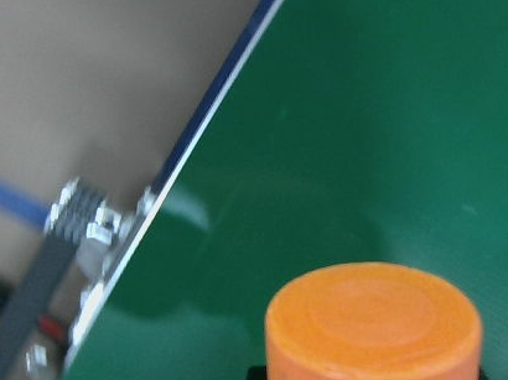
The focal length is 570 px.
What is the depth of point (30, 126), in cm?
21.8
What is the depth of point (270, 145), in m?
0.158
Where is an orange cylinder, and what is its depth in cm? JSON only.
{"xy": [376, 343], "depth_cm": 11.6}
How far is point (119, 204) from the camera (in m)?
0.227
